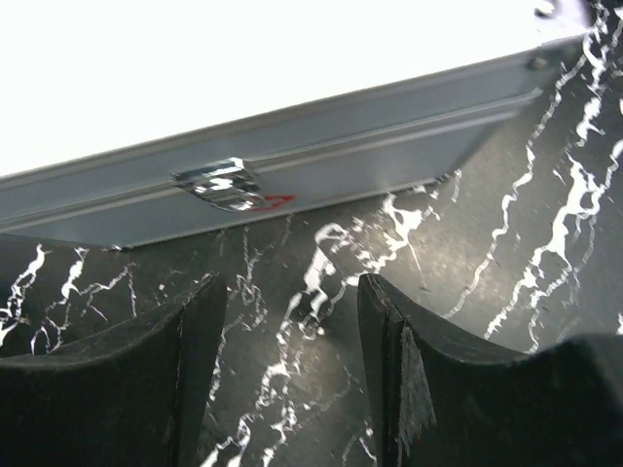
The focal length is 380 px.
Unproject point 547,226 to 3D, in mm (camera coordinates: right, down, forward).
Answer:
(156, -7, 252)

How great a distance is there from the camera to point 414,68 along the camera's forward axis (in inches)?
4.27

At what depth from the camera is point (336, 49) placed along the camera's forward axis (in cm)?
11.2

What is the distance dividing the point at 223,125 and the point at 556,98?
249mm

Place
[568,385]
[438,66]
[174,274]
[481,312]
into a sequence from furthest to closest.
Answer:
[174,274], [481,312], [438,66], [568,385]

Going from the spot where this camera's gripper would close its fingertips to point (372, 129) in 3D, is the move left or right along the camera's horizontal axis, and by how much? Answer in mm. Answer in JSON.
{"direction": "right", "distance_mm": 30}

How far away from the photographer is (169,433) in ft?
0.284

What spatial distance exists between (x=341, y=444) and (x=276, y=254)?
0.441ft

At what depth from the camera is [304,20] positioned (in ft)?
0.378

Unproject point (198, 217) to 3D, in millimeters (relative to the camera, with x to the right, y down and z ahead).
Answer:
(-68, -12, 227)

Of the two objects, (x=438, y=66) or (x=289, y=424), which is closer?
(x=438, y=66)

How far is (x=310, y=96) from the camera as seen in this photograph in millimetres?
111

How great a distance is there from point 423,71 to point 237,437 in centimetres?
25.4

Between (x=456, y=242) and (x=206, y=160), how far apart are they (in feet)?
0.602

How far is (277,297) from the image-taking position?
268 mm

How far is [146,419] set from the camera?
7.4cm

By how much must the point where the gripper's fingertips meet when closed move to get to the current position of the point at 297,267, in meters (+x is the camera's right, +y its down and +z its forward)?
(-0.002, 0.004, 0.119)

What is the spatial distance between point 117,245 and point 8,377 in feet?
0.811

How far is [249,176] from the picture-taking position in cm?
16.3

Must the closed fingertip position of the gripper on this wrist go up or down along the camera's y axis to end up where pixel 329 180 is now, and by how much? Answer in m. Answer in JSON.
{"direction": "up", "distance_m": 0.046}

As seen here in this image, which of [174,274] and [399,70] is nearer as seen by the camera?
[399,70]

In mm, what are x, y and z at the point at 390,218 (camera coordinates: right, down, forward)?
(54, -13, 264)

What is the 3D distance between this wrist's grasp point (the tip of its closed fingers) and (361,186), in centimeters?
9.7

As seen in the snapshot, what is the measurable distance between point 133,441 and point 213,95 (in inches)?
3.64

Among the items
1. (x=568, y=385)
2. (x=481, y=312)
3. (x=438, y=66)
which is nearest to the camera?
(x=568, y=385)

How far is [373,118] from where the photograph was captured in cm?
12.9

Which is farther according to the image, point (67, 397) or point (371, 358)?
point (371, 358)
